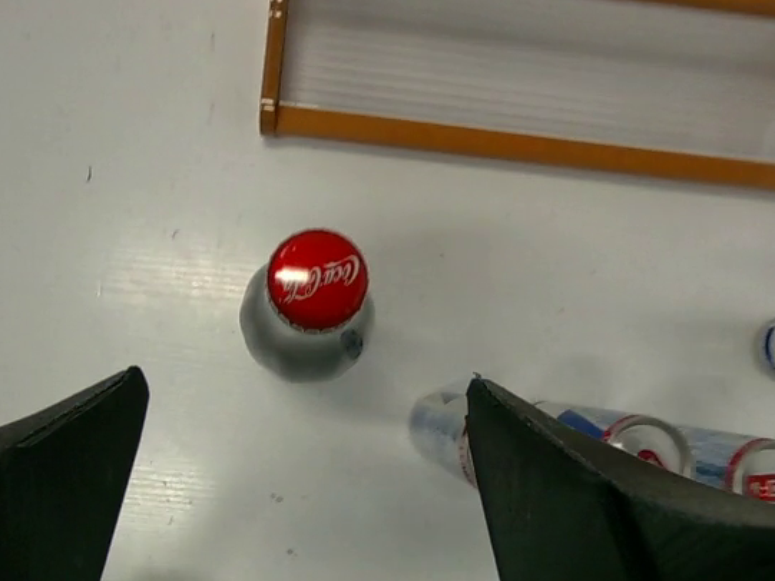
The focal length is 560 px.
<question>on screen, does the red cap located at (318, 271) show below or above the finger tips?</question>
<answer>above</answer>
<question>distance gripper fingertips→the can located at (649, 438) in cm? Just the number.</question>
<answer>23.9</answer>
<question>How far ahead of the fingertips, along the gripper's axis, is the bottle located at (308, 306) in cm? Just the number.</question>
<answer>1.4</answer>
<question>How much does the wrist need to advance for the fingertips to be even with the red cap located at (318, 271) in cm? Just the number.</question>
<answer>2.1</answer>
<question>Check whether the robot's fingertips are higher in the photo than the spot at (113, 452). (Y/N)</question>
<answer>Y</answer>
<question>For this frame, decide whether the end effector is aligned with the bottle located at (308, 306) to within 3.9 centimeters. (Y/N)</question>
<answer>Y</answer>
